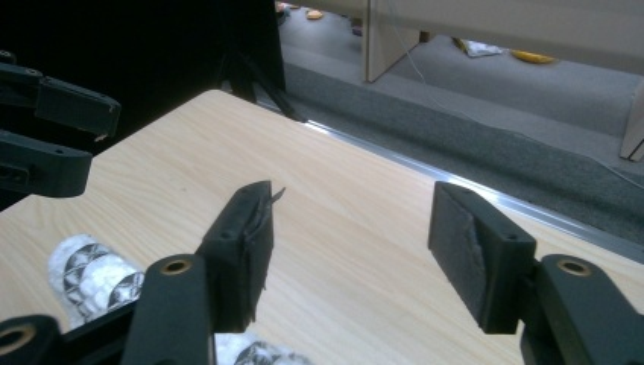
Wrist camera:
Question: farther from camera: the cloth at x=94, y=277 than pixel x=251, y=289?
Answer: yes

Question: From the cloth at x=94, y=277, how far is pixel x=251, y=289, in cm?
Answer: 11.6 cm

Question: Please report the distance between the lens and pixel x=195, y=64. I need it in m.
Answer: 1.359 m

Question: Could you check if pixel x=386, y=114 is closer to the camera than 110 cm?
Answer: no

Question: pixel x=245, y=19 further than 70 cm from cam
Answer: yes

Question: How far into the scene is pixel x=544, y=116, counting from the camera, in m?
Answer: 1.491 m

